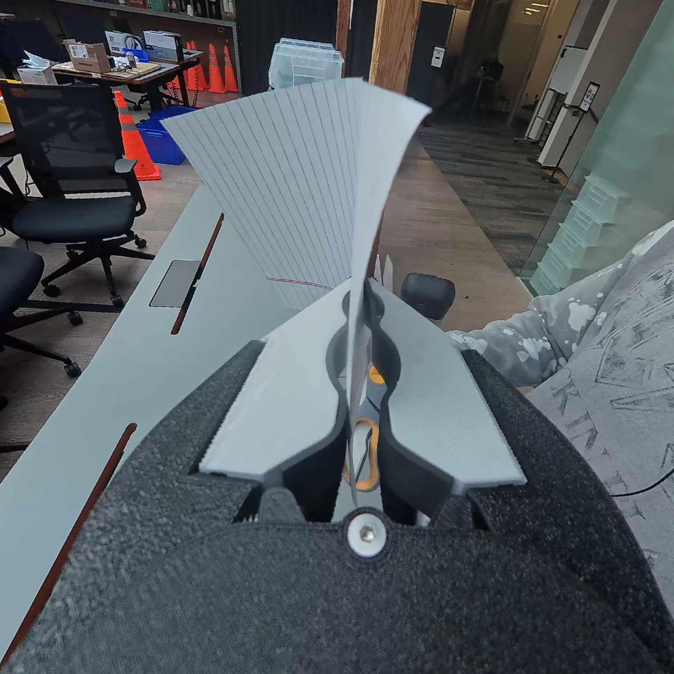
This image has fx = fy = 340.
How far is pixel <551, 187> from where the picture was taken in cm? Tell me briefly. Depth: 433 cm.
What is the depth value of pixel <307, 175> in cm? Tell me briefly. 16 cm or so.
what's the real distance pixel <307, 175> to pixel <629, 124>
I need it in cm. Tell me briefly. Roughly 252 cm in a straight line.
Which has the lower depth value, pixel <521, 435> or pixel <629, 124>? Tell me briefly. Pixel <521, 435>, by the look of it.
